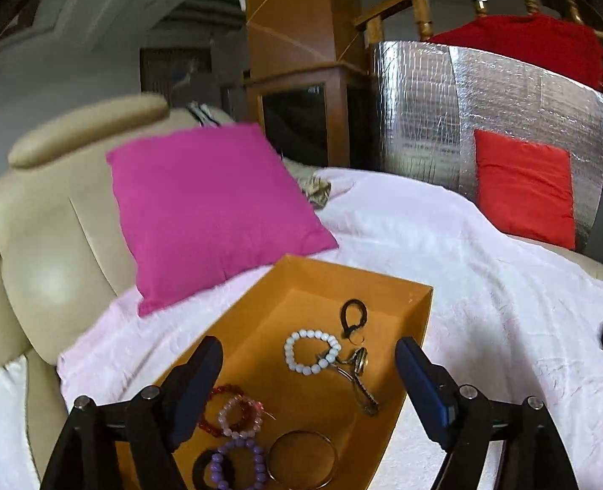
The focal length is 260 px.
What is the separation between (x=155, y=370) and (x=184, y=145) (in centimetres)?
41.0

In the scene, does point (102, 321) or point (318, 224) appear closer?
point (102, 321)

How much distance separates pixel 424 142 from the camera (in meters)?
0.87

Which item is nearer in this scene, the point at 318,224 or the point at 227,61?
the point at 318,224

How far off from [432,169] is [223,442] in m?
1.05

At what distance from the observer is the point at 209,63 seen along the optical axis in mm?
3910

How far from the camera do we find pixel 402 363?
95mm

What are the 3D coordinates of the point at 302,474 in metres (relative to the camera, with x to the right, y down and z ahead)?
(0.000, 0.190, 0.153)

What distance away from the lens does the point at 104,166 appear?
47.5cm

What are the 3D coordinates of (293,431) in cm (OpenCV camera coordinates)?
(-0.8, 16.7, 19.0)

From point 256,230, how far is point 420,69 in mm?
873

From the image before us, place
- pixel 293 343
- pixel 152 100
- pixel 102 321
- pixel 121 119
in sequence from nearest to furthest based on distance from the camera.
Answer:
pixel 293 343
pixel 102 321
pixel 121 119
pixel 152 100

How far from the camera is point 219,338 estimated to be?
258 mm

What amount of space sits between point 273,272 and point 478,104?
943 mm

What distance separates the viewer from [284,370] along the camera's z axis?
25.5 cm

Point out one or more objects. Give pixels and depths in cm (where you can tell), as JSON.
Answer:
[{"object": "white bead bracelet", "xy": [310, 352]}, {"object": "orange box", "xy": [416, 318]}, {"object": "magenta cushion", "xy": [209, 213], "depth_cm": 41.6}, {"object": "black ring", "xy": [206, 475]}, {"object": "purple bead bracelet", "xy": [239, 472]}, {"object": "red bead bracelet", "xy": [218, 407]}]

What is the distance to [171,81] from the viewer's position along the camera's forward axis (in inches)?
136.87

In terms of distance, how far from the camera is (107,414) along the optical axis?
0.05m
